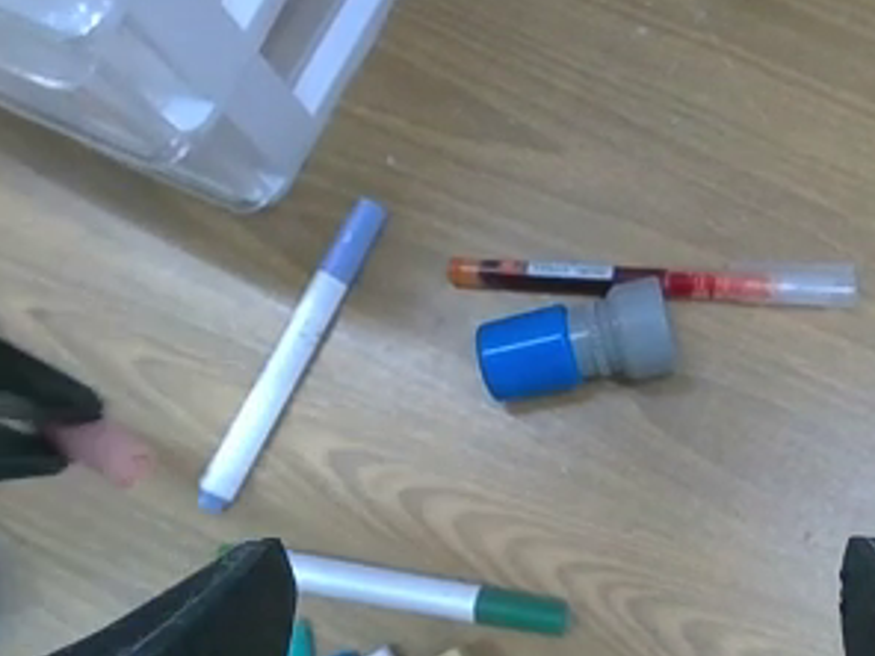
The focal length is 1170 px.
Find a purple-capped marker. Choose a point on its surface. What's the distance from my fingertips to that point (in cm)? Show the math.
Where the fingertips would meet: pixel (560, 567), depth ~ 14.9 cm
Purple-capped marker: pixel (261, 409), depth ~ 40.6 cm
Ahead = object depth - fingertip depth = 40.6 - 14.9 = 25.7 cm
Right of the fingertips ~ -11.5 cm
Down from the fingertips ~ -2.1 cm
Straight-line distance = sqrt(ahead**2 + right**2 + down**2) = sqrt(25.7**2 + (-11.5)**2 + (-2.1)**2) = 28.2 cm
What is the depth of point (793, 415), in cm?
40.2
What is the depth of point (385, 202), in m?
0.423
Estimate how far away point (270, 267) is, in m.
0.422
